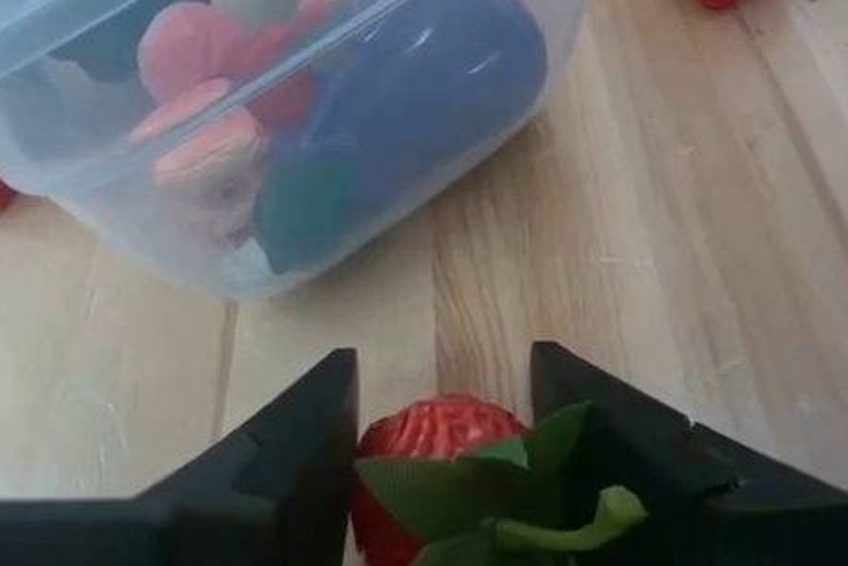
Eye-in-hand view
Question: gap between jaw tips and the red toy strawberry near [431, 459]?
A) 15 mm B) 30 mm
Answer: B

